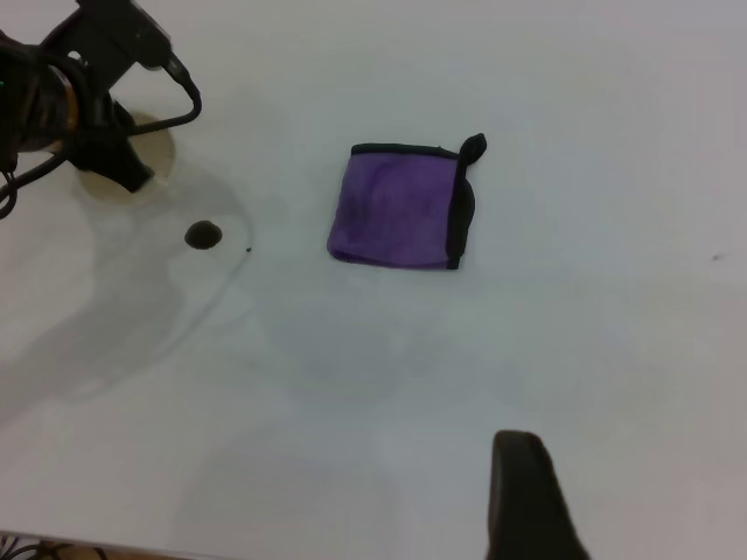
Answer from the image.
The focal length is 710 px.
Prompt: Looking at the purple rag, how wide is it (cm)?
Response: 11.3

Prompt: How far is the stain seen at (203,233) from the purple rag seen at (405,207) (cm)?
Response: 17.3

Prompt: Need depth of the purple rag from the camera. [cm]
Response: 59.4

